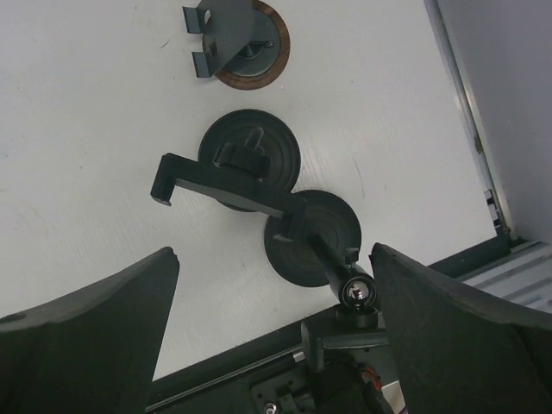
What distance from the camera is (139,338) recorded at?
0.354 feet

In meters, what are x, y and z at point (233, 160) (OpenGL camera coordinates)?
(-0.022, 0.026, -0.170)

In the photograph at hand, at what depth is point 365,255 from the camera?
0.403m

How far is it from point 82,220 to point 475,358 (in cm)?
39.8

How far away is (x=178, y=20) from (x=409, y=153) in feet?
0.970

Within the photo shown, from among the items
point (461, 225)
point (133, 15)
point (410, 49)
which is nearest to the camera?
point (133, 15)

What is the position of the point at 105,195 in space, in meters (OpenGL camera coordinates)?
(-0.190, 0.018, -0.372)

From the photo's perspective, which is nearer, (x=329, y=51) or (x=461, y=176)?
(x=329, y=51)

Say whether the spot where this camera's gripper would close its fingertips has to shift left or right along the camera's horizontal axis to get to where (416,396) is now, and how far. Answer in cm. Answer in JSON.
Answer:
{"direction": "right", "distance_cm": 4.4}

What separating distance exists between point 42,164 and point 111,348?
35.5 centimetres

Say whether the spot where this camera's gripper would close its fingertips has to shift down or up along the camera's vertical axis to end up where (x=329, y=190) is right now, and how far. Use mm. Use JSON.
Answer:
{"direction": "up", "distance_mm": 42}

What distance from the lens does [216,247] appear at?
389mm

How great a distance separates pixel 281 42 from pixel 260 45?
0.025 metres

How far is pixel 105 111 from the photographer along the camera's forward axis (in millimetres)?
362

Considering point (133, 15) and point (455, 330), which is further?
point (133, 15)

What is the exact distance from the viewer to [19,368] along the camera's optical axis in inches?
2.32

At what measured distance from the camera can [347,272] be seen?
23.0cm

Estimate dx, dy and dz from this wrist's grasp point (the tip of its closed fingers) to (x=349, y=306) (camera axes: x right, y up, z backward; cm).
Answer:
(4.9, -4.4, -6.9)

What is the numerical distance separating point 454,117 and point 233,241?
29.7cm

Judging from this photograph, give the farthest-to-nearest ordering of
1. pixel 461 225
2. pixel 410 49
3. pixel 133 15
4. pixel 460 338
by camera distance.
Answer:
1. pixel 461 225
2. pixel 410 49
3. pixel 133 15
4. pixel 460 338

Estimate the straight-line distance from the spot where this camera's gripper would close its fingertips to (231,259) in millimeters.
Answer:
250

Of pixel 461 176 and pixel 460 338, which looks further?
pixel 461 176

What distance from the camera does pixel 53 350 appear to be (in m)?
0.067

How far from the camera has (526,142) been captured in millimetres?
385

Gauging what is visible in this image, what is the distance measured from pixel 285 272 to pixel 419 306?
0.295 m

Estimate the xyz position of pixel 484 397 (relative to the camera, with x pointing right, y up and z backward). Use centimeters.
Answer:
(4.4, -3.9, -7.1)

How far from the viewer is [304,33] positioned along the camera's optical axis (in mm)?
369
